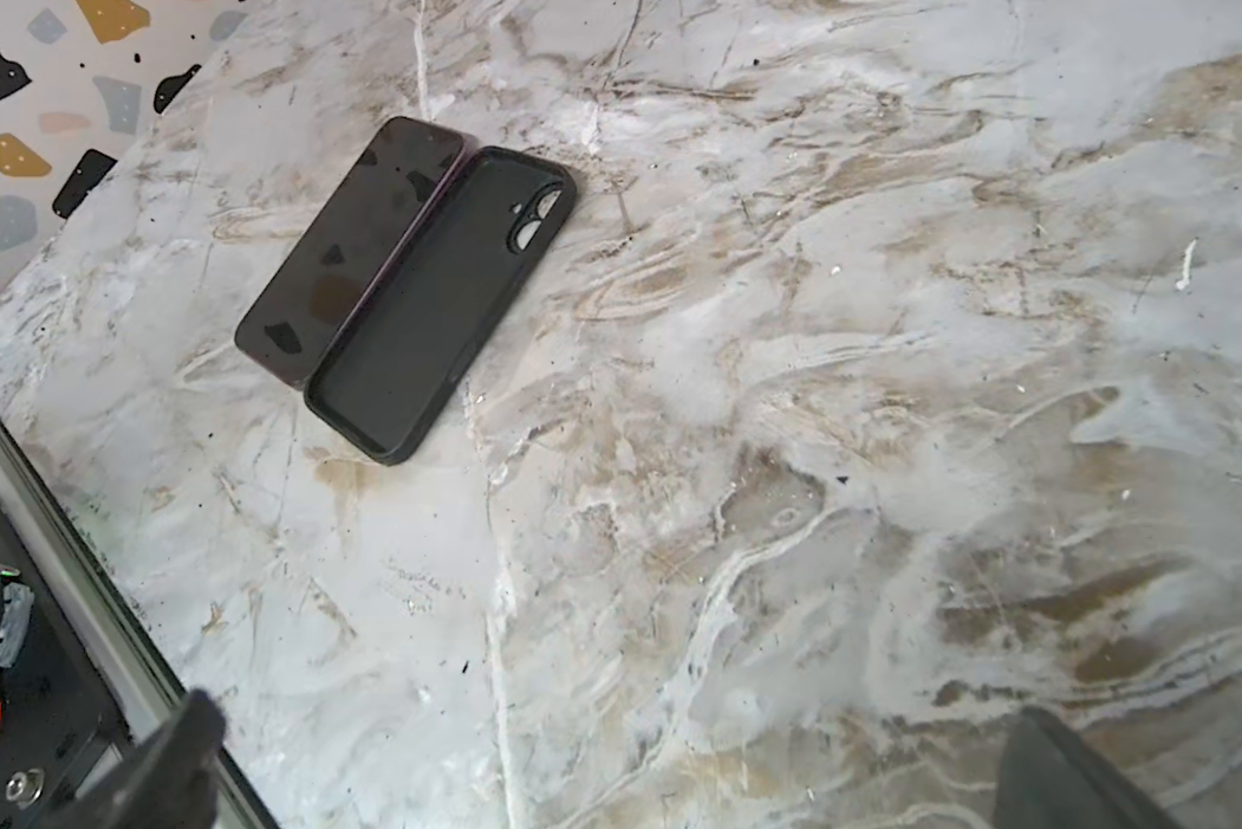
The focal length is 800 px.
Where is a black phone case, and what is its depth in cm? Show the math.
Location: (401, 356)
Opposite edges: (346, 437), (533, 157)
Span in the image = √((533 - 346)² + (437 - 157)²) = 337 px
Physical span ≈ 15.3 cm
Depth = focal length · physical span / span in the image = 800 · 15.3 / 337 = 36.3 cm
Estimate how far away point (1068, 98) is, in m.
0.30
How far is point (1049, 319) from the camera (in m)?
0.27
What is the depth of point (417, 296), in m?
0.38
